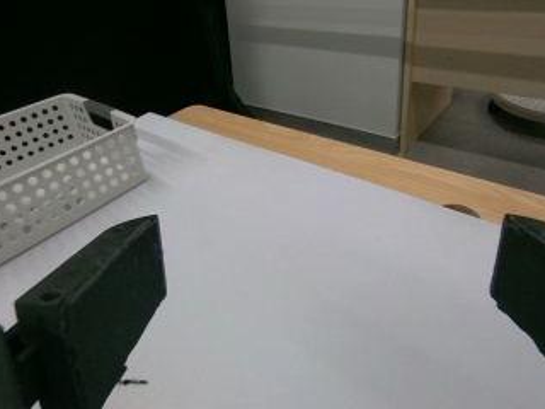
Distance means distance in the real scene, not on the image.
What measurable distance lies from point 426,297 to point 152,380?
21.8cm

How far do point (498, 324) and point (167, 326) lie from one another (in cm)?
25.6

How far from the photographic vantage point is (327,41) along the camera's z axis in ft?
4.846

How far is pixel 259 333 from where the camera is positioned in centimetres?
29.0

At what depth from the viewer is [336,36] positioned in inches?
56.69

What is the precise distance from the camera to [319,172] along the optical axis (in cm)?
45.2

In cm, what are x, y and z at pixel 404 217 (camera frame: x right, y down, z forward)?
(13.4, 1.3, 36.7)

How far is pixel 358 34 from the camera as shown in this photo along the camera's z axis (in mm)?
1380

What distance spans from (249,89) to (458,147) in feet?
3.420

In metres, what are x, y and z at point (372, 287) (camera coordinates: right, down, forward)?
(0.084, 0.069, 0.306)

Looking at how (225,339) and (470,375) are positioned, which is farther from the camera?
(225,339)

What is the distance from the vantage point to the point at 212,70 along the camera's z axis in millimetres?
1522

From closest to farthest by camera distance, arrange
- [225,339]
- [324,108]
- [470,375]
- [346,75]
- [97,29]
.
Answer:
[470,375], [225,339], [97,29], [346,75], [324,108]

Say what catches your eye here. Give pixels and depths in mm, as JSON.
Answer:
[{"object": "basket", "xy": [38, 179], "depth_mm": 401}]

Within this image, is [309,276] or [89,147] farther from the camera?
[89,147]

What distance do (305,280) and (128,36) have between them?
125.7cm

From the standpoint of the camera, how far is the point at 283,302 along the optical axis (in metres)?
0.310

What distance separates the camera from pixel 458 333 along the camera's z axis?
26.1cm
